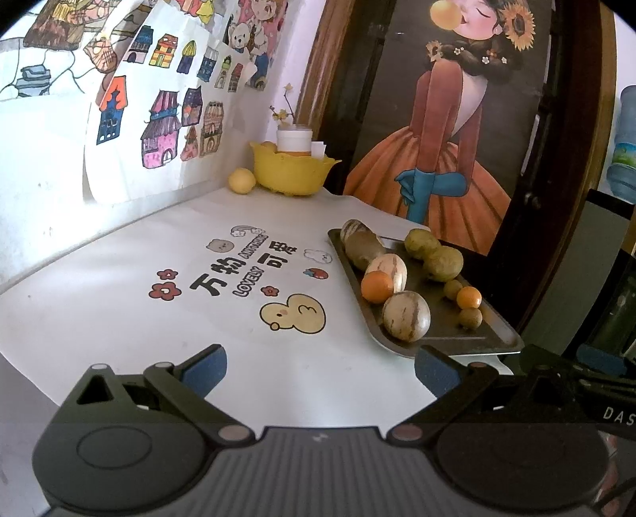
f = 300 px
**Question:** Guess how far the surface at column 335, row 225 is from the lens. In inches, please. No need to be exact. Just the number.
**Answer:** 22

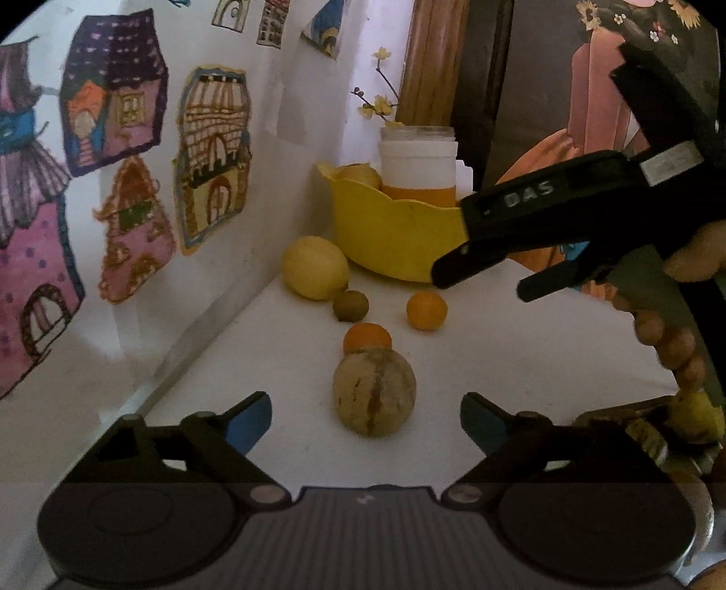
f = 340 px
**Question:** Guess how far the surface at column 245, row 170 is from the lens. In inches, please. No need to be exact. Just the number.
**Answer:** 8

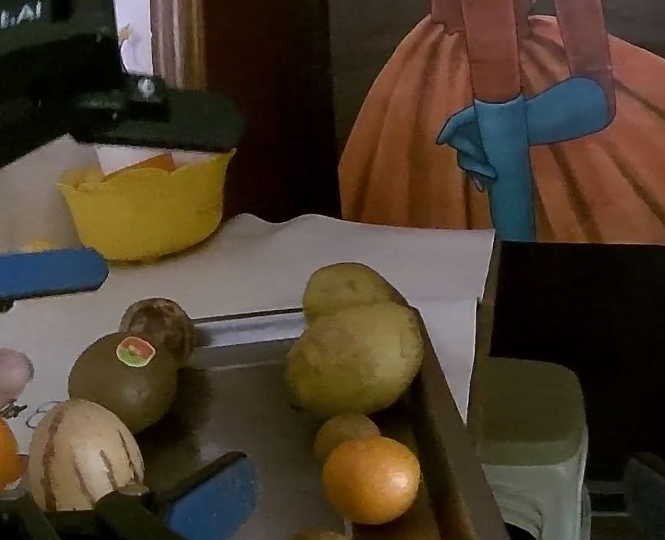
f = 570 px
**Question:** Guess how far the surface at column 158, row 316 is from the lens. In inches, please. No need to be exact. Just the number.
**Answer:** 13

